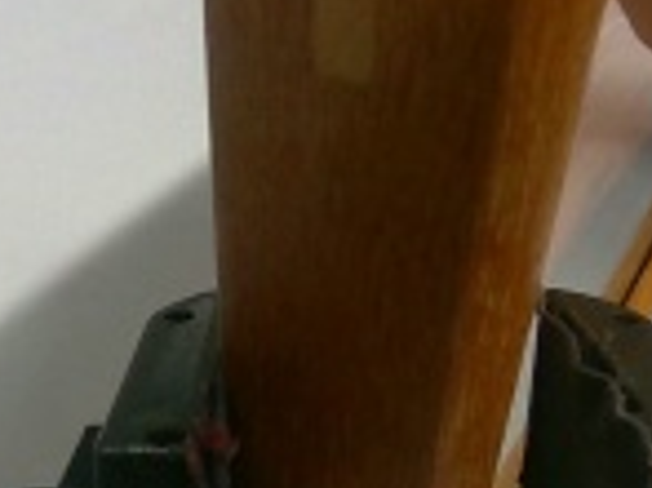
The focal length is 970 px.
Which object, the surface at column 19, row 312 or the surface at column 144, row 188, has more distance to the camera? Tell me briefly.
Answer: The farther one is the surface at column 144, row 188.
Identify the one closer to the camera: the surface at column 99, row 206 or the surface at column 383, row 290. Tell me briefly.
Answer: It's the surface at column 383, row 290.
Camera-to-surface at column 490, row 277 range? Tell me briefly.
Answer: I'd estimate 67 millimeters.
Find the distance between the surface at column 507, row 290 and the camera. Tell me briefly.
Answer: Somewhere near 68 millimeters.
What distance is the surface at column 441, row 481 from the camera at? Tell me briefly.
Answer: I'd estimate 76 millimeters.
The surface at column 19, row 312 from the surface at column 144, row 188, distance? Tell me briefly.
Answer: Straight line: 46 millimeters.
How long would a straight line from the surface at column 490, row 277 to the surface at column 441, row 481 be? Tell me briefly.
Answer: It comes to 19 millimeters.
